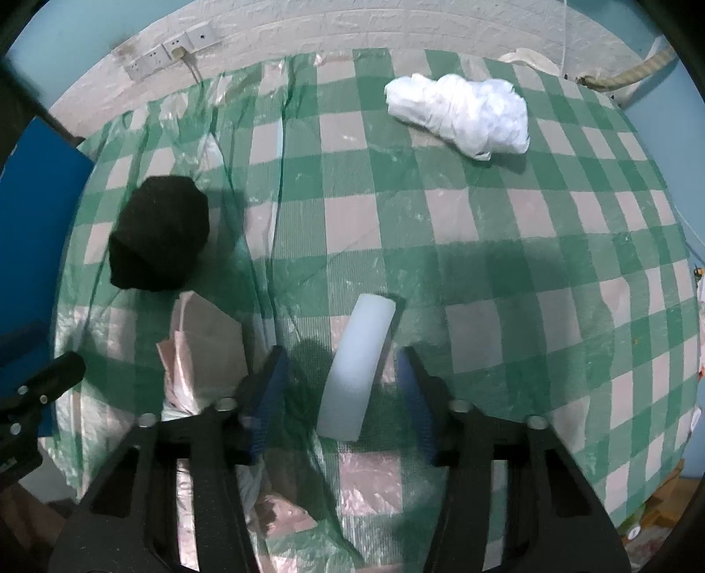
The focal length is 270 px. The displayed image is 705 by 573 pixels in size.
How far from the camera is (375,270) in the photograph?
14.1 centimetres

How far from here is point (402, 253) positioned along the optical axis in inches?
5.60

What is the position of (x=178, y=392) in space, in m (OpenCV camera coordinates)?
(-0.064, 0.042, 0.087)

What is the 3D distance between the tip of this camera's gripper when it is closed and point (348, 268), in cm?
4.7

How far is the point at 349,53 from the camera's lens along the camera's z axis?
0.530ft

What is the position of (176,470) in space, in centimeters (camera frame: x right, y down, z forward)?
(-5.3, 6.0, 6.1)

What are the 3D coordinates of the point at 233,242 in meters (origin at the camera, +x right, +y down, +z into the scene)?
(-0.064, -0.026, 0.152)

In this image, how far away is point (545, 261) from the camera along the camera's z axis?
13.0 centimetres

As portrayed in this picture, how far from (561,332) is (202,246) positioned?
0.699ft

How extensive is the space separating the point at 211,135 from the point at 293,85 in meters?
0.074

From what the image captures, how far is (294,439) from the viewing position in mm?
118

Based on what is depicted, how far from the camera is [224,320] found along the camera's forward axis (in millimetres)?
119

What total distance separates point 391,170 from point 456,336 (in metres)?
0.103

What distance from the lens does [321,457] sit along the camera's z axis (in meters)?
0.114

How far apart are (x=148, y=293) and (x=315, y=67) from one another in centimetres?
20.8

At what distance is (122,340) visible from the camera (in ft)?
0.450

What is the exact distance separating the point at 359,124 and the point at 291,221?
0.083 meters

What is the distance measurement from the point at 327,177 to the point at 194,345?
0.119 metres

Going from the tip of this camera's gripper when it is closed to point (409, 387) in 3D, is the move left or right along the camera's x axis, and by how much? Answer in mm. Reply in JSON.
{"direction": "right", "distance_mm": 25}

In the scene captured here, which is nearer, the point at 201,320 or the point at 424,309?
the point at 201,320

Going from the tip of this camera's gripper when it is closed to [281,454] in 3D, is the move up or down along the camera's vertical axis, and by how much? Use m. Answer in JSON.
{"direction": "down", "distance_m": 0.049}

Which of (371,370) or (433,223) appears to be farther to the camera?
(433,223)

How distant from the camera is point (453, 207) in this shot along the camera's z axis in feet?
0.477

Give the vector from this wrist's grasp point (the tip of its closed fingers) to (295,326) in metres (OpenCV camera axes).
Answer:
(-0.024, -0.015, 0.007)

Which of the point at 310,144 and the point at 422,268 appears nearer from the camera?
the point at 422,268
